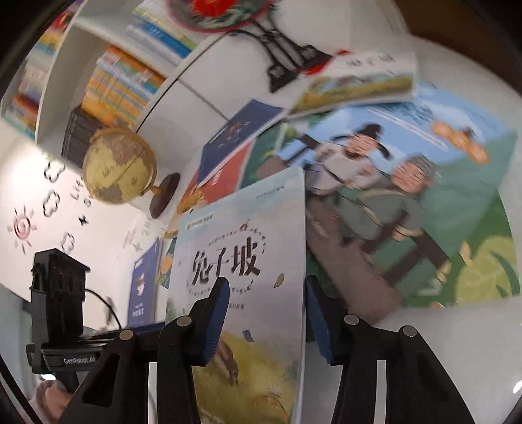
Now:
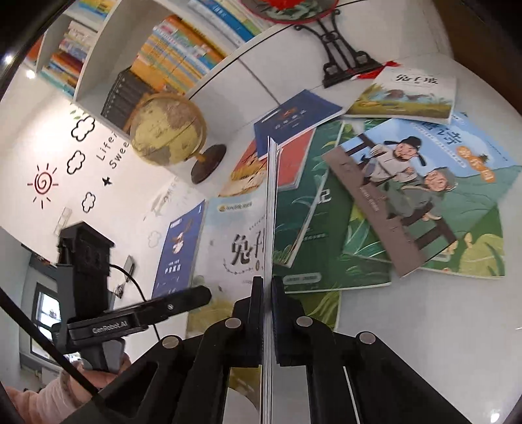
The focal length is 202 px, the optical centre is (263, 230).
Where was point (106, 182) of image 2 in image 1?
[82, 221]
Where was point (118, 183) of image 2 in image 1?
[94, 221]
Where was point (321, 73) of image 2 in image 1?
[266, 78]
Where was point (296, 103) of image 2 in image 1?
[240, 115]
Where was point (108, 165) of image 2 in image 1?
[83, 204]
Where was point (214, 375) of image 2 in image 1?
on the gripper
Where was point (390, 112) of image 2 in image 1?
[339, 101]
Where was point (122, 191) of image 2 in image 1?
[98, 229]
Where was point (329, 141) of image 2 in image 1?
[268, 151]
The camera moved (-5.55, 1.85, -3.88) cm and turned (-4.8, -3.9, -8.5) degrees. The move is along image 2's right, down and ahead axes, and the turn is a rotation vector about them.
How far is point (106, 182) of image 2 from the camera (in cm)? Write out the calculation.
Same point in image 1: (82, 221)
Lens distortion: too large to triangulate
Depth by eye ≈ 132.5 cm
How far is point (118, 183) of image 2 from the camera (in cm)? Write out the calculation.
Same point in image 1: (94, 221)
Lens distortion: too large to triangulate
Depth by eye ≈ 141.6 cm
